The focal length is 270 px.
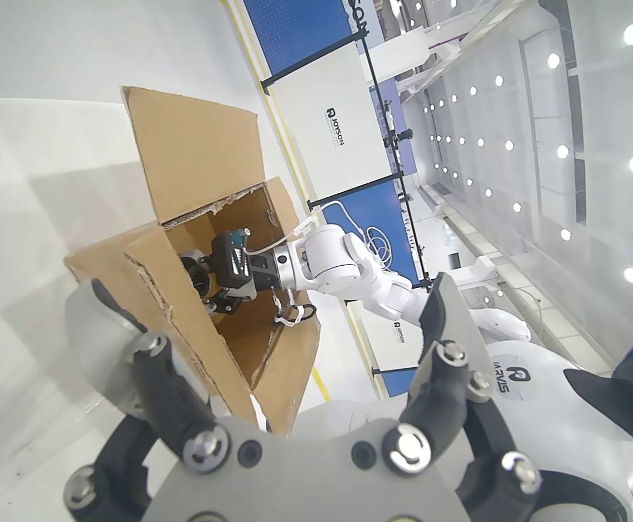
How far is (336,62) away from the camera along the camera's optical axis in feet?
8.566

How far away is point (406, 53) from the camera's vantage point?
4885 mm

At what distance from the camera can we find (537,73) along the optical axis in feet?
14.638

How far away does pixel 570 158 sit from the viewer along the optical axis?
4381mm

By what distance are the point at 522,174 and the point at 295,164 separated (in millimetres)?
5167

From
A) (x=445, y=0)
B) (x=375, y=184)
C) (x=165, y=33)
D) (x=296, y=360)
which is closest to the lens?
(x=296, y=360)

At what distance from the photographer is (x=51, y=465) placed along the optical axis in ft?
0.742

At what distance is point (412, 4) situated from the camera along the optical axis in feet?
18.417

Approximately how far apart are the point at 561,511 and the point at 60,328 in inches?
25.29

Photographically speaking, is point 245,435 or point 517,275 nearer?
point 245,435

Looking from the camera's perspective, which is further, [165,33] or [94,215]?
[165,33]

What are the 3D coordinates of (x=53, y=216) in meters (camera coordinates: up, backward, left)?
(0.054, -0.294, 0.313)

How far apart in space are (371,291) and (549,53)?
6.232 m

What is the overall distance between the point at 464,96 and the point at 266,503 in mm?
8493

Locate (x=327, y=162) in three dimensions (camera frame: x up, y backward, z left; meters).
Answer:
(1.134, -3.093, -0.124)

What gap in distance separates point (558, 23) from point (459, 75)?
2.786 m

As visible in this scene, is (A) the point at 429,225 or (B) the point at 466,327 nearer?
(B) the point at 466,327

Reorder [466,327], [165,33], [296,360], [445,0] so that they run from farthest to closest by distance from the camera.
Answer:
[445,0], [165,33], [296,360], [466,327]

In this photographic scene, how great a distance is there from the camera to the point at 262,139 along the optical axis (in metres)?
2.544

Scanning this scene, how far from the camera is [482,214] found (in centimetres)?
707.5

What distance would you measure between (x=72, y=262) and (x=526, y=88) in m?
6.909

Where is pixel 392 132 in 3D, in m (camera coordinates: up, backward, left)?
(1.378, -2.890, -0.812)

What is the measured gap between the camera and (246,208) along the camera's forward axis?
21.53 inches
